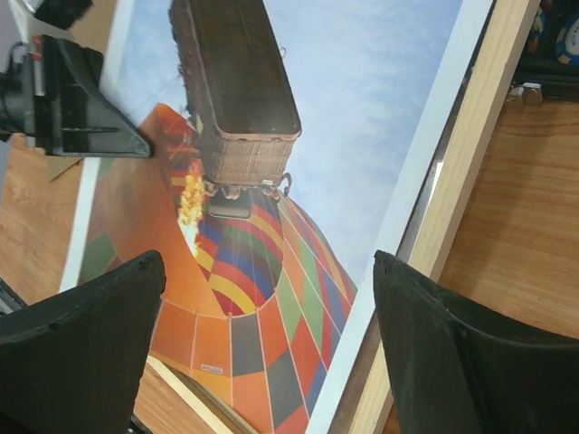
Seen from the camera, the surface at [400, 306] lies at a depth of 113 mm.
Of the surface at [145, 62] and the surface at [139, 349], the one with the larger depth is the surface at [145, 62].
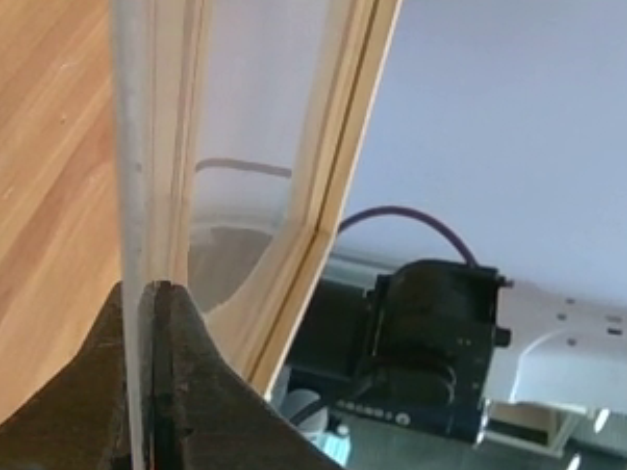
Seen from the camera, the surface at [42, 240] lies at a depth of 195 mm.
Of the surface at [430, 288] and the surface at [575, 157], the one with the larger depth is the surface at [575, 157].
